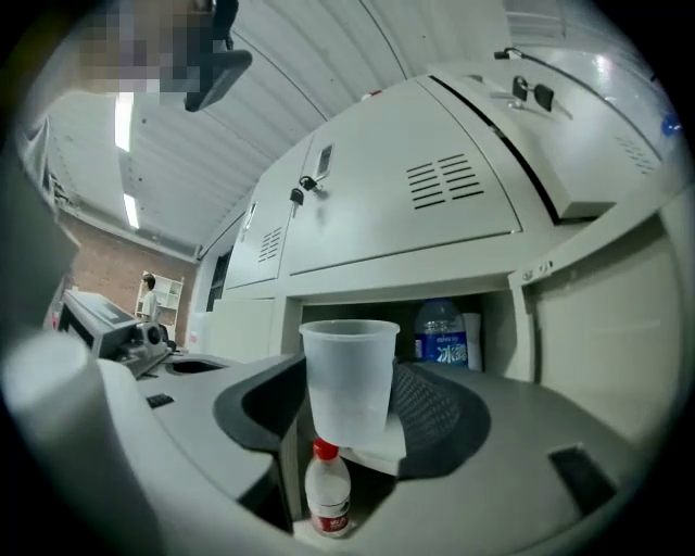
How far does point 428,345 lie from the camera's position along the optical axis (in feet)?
0.559

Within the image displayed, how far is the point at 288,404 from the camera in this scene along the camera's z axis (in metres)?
0.070

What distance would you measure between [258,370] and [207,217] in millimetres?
3405

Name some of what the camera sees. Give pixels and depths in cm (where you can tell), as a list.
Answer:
- clear plastic cup [351, 365]
- water bottle [441, 336]
- locker [433, 185]: 13.9 cm

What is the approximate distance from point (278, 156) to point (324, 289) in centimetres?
191.5

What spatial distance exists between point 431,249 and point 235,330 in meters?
0.341

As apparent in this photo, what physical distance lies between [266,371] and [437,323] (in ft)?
0.596

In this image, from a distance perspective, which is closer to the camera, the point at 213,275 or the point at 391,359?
the point at 391,359

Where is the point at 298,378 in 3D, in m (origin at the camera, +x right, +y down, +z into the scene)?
(-0.029, 0.059, 0.082)

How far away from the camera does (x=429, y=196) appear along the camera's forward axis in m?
0.139

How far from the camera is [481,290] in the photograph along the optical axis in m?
0.116

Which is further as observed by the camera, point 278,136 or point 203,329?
point 278,136

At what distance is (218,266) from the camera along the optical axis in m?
3.040

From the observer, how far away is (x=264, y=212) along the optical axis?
1.187ft

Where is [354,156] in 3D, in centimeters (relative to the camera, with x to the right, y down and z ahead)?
(0.9, -18.5, 22.2)

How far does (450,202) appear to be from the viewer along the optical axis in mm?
127

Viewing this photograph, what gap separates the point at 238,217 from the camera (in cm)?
201.1

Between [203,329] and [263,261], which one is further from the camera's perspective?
[203,329]
